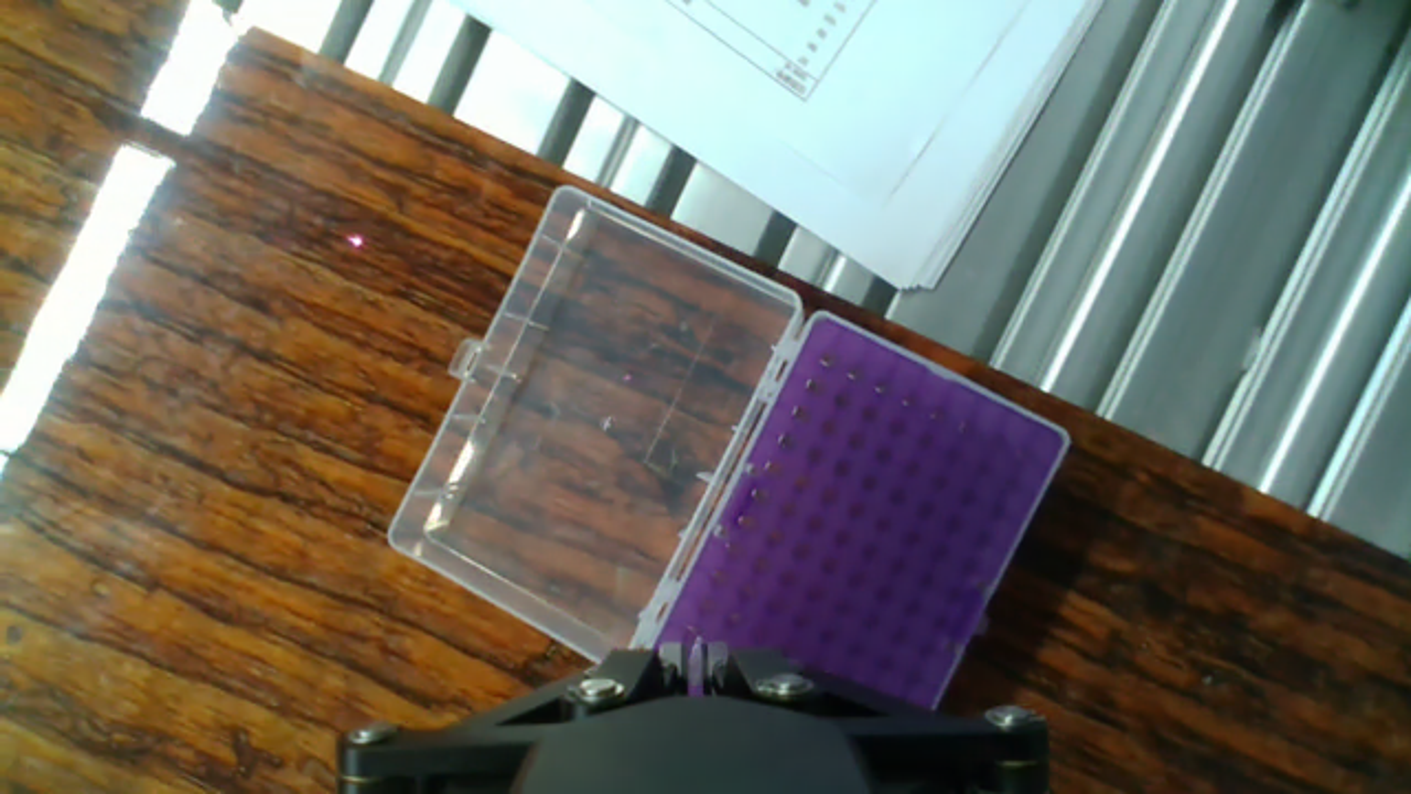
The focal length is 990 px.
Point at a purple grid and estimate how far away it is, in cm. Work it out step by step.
Location: (878, 506)
Endpoints: (743, 477), (989, 597)
Apparent size = √((989 − 743)² + (597 − 477)²) = 274 px
Actual size ≈ 7.9 cm
Depth = focal length × actual size ÷ apparent size = 990 × 7.9 ÷ 274 = 28.5 cm
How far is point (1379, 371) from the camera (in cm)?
33.6
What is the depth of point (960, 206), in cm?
33.2
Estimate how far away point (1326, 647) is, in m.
0.33
